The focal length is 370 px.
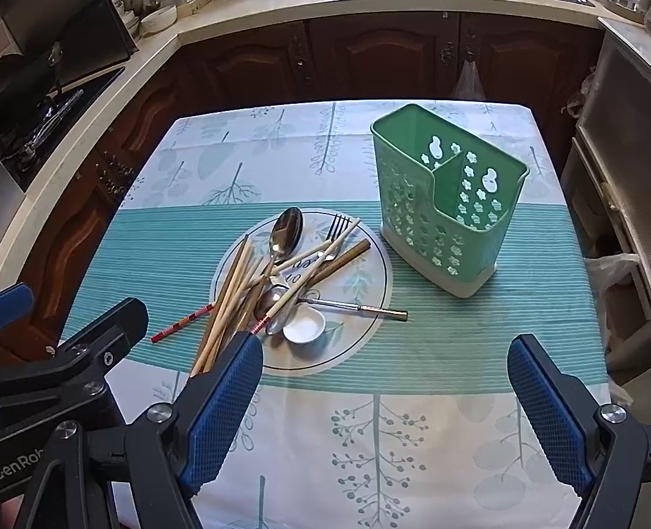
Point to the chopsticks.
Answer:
[227, 301]

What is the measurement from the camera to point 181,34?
756 mm

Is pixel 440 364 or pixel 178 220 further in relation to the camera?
pixel 178 220

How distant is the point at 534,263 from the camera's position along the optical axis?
1.149 feet

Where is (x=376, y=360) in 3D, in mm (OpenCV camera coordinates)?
(45, 89, 329)

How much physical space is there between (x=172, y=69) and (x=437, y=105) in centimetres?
67.8

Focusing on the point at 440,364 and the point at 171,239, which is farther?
the point at 171,239

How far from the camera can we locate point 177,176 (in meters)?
0.545

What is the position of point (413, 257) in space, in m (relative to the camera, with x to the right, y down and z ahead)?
(0.089, -0.007, 0.364)

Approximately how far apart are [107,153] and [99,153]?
0.024 m

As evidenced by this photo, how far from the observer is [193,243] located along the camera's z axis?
17.90 inches

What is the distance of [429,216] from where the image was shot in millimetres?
297

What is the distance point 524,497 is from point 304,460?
191mm

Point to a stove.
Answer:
(42,111)

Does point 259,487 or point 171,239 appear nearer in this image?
point 259,487

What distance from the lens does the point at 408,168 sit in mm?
280

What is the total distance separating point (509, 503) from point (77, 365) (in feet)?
1.017

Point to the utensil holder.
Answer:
(445,206)

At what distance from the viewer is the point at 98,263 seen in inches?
18.73

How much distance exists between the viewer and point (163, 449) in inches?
2.90
